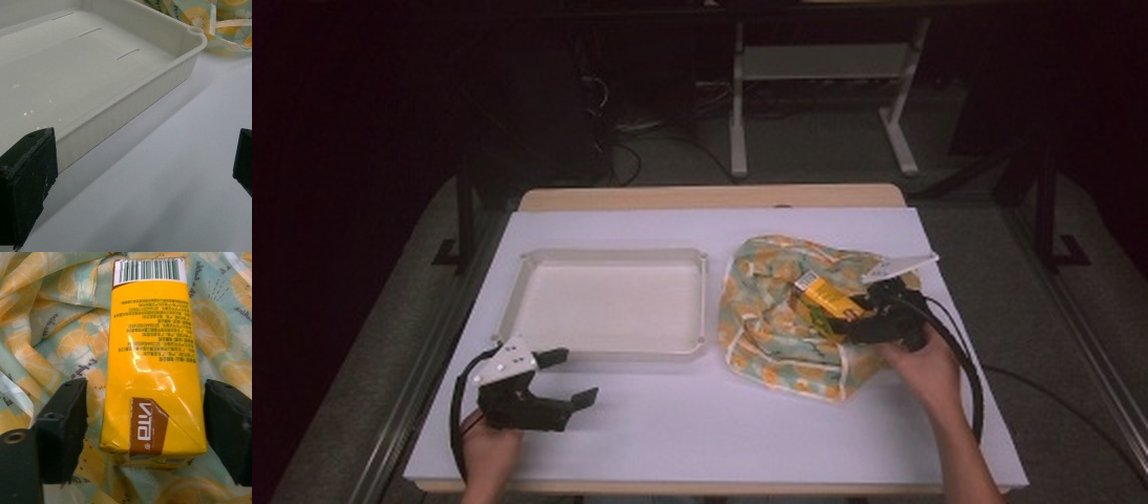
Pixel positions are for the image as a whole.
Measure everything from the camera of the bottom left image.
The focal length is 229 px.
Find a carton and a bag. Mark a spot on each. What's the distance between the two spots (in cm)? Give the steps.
Carton: at (152, 357), depth ≈ 9.8 cm
Bag: at (5, 341), depth ≈ 13.7 cm
Gap across the image ≈ 8.4 cm
Depth gap = 13.7 - 9.8 = 3.9 cm
Total distance = sqrt(gap across the image^2 + depth gap^2) = sqrt(8.4^2 + 3.9^2) = 9.3 cm
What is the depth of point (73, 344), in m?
0.18
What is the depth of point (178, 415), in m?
0.09
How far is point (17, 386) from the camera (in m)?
0.12
